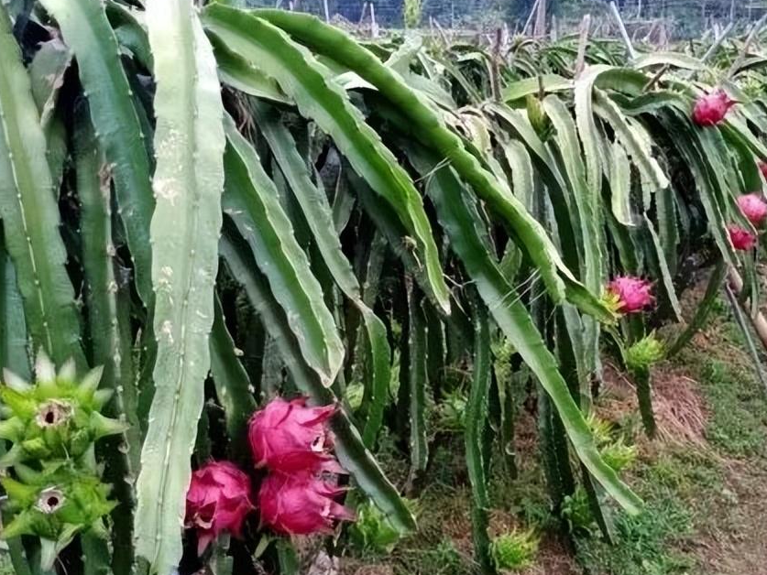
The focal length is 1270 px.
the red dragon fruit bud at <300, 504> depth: 1.312 metres
